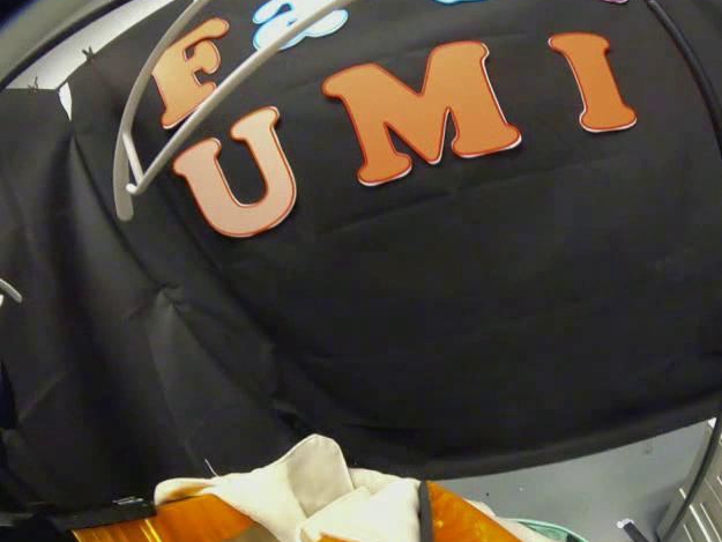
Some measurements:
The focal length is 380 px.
Subtracting the depth of pixel [431, 500] from that of pixel [281, 165] gives 73.2 cm.
In the real scene, pixel [281, 165] and pixel [473, 496] are separated by 128.7 cm, point to point.
Pixel [178, 348] appears at a camera distance of 96.5 cm.
Of pixel [276, 97] and pixel [369, 511], the more distant from the viewpoint is pixel [276, 97].
With pixel [684, 234] set to zero depth, pixel [473, 496] sits at 28.6 cm.
